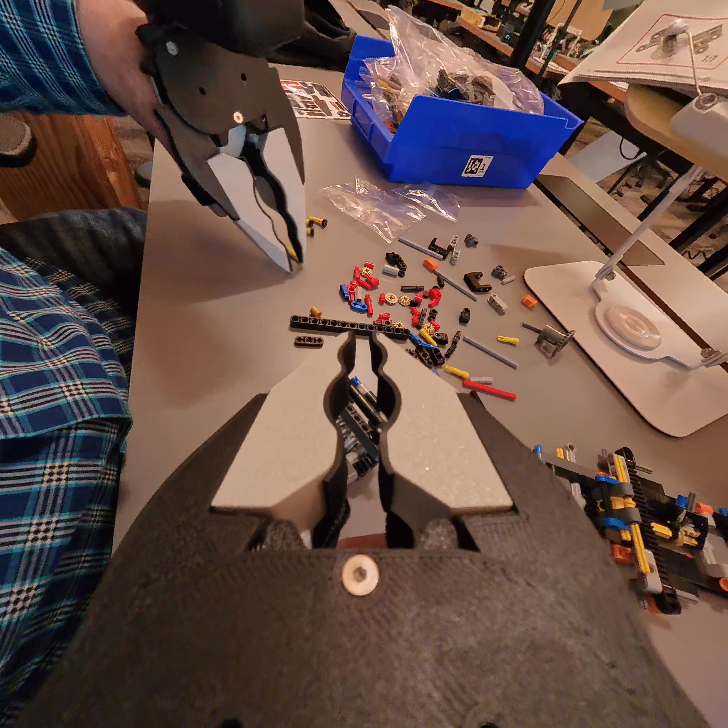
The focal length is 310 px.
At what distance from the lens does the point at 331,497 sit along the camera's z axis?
72mm

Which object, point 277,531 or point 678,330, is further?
point 678,330

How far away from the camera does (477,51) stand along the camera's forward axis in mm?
2324

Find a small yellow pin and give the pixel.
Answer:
(291, 252)

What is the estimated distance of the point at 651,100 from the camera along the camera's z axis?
0.255 meters

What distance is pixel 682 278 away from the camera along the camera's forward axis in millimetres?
458

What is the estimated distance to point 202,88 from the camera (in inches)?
7.45

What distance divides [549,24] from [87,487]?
113.17 inches

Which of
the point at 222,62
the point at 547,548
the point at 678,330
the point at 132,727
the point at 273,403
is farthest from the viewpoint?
the point at 678,330

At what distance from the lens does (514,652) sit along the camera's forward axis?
0.137ft

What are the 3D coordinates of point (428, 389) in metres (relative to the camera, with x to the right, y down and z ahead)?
(0.020, 0.008, 0.096)

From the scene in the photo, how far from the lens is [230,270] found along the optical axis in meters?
0.277

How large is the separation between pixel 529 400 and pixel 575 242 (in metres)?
0.327

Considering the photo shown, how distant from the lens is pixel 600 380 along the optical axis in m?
0.299

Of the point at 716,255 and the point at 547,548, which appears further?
the point at 716,255

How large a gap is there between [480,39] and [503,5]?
3.308 m

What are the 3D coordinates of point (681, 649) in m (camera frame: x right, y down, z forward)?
(0.190, 0.171, 0.183)

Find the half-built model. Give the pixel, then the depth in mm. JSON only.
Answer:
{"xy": [646, 527], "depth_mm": 200}

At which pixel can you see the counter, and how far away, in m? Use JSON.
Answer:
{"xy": [220, 315], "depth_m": 0.247}

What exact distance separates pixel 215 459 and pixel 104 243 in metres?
0.353
